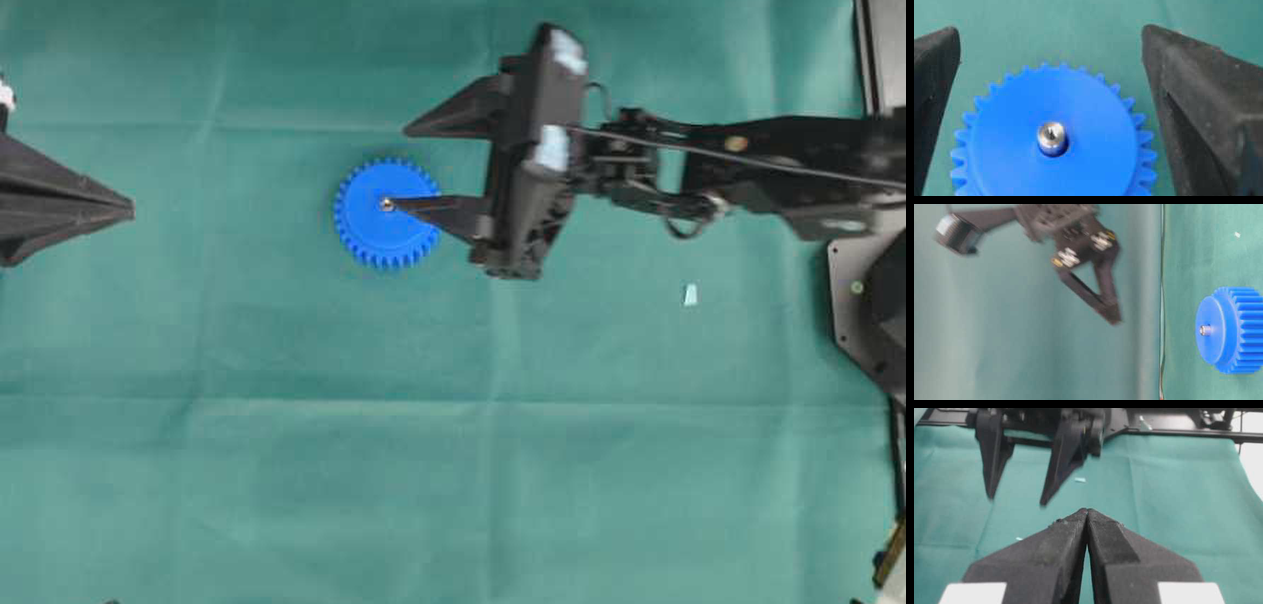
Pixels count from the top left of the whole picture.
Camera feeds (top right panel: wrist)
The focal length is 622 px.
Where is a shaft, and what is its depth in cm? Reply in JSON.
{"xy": [1052, 136], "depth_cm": 24.5}
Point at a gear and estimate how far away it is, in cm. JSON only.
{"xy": [1136, 177], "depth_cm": 24.6}
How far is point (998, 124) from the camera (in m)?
0.26
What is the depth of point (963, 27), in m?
0.33
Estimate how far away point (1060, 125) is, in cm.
24.7
